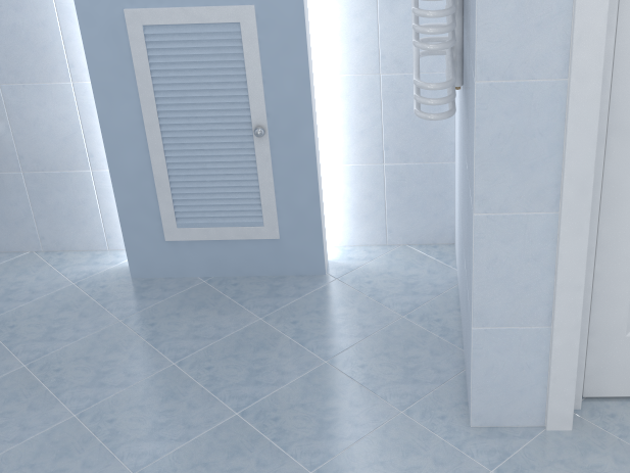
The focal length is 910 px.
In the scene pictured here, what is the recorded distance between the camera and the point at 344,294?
3099 millimetres

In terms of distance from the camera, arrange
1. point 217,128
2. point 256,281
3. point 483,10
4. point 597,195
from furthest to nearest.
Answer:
point 256,281, point 217,128, point 597,195, point 483,10

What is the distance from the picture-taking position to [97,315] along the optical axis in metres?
3.11

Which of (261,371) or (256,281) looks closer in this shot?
(261,371)

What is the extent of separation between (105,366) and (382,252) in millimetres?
1064

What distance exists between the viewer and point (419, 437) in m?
2.45

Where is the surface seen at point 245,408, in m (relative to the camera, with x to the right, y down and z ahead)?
(-0.20, 0.49, 2.63)

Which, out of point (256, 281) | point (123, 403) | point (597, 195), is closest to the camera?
point (597, 195)

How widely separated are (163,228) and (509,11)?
64.7 inches

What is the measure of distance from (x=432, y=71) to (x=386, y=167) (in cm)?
39

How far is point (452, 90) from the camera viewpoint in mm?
2264

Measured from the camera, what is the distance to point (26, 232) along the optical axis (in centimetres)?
348

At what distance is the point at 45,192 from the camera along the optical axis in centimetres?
339

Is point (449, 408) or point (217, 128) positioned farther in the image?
point (217, 128)

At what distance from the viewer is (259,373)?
2761 millimetres

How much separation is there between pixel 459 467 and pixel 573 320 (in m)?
0.49

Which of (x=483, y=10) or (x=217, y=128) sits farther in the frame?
(x=217, y=128)

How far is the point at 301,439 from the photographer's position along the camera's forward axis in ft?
8.17

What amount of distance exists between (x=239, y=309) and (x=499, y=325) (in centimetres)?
106

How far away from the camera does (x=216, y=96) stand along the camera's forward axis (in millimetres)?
2921

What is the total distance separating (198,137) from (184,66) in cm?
24

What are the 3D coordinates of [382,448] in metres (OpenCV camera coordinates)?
(0.18, 0.57, 2.43)

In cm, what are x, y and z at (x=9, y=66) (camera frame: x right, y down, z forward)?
(-103, -57, 315)
